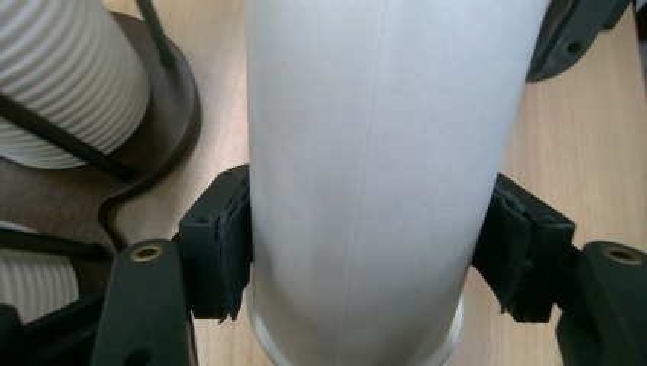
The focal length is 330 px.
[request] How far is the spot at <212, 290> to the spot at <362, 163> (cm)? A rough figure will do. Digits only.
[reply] 4
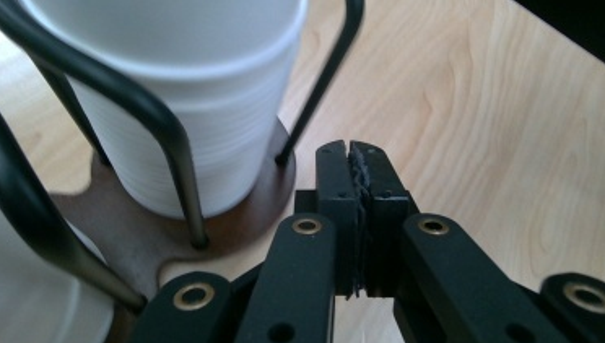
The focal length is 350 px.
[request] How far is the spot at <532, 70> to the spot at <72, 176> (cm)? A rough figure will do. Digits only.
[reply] 38
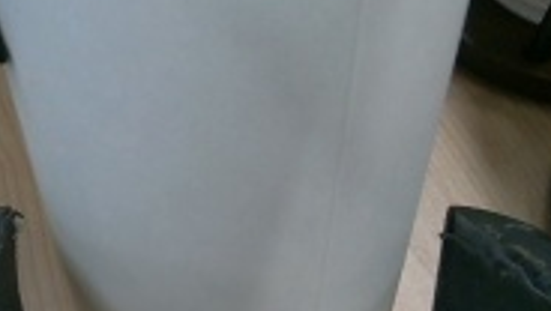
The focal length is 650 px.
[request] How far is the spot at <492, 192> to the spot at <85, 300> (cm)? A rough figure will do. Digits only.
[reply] 14
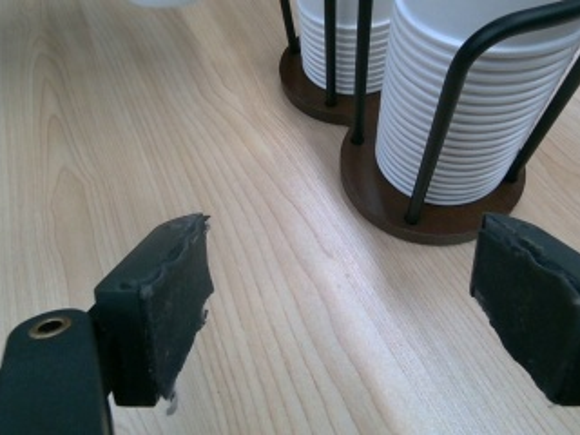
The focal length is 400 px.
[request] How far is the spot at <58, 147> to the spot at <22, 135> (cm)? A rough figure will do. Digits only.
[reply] 4
